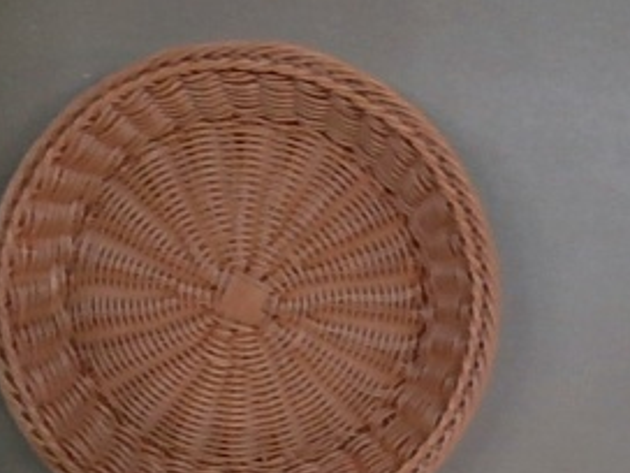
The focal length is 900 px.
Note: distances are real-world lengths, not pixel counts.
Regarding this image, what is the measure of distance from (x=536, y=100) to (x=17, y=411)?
1.182ft

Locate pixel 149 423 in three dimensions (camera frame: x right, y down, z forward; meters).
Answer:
(-0.103, 0.117, 0.549)

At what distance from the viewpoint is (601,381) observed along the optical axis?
1.860 ft

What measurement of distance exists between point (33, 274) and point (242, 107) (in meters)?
0.16

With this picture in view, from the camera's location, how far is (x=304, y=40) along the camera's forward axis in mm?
556

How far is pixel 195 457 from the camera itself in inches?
21.63

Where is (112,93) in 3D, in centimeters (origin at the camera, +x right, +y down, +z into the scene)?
(-11.1, -7.6, 50.1)

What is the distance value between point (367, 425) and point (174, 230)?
0.17 meters

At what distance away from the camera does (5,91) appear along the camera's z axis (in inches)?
21.83

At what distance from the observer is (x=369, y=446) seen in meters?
0.54

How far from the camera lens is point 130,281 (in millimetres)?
545

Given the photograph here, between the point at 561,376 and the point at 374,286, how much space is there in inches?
5.36

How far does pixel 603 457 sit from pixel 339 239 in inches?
8.77

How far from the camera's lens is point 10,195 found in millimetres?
504

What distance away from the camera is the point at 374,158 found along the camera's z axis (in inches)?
21.05

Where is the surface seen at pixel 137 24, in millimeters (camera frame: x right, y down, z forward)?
(-106, -125, 554)

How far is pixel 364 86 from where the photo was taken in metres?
0.50

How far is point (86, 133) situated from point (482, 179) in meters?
0.24
